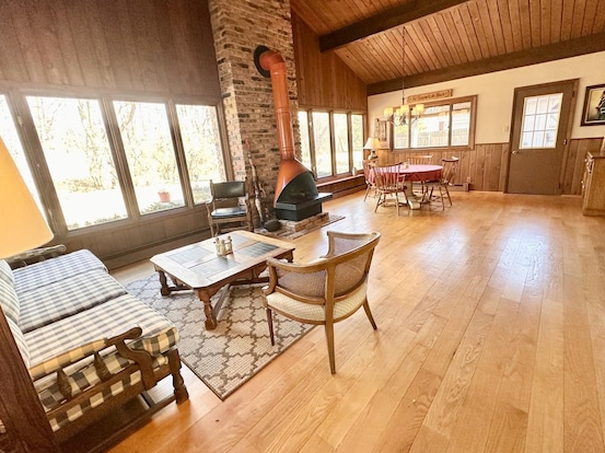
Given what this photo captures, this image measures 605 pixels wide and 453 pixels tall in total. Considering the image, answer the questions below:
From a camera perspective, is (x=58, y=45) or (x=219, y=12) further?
(x=219, y=12)

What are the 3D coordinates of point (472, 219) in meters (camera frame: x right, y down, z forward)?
(2.61, -0.11, 4.14)

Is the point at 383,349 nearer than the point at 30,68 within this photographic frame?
Yes

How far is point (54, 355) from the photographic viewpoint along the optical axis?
4.40ft

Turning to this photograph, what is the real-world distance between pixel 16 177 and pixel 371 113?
7.59 metres

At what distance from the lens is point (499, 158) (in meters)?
5.61

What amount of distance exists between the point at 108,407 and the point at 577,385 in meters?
2.32

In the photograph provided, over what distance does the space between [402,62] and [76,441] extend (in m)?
7.33

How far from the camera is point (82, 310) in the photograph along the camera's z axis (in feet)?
6.11

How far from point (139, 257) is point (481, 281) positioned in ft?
12.9

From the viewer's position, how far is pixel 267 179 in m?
4.68

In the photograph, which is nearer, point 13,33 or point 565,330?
point 565,330

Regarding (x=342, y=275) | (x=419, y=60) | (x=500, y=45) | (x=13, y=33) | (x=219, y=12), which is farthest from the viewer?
(x=419, y=60)

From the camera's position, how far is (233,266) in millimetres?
2279

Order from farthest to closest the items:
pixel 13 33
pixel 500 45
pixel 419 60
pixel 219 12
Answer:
pixel 419 60 → pixel 500 45 → pixel 219 12 → pixel 13 33

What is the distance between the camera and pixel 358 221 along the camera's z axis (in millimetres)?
4529

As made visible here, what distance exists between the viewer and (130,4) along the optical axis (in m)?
3.38

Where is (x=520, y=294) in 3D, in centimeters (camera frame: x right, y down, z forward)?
(176, 55, 217)

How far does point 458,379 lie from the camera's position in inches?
59.4

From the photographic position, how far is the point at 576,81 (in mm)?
4577

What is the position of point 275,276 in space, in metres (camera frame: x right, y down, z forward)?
(-0.16, 0.30, 1.74)

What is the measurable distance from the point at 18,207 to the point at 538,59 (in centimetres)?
715

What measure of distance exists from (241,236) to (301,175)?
5.60ft
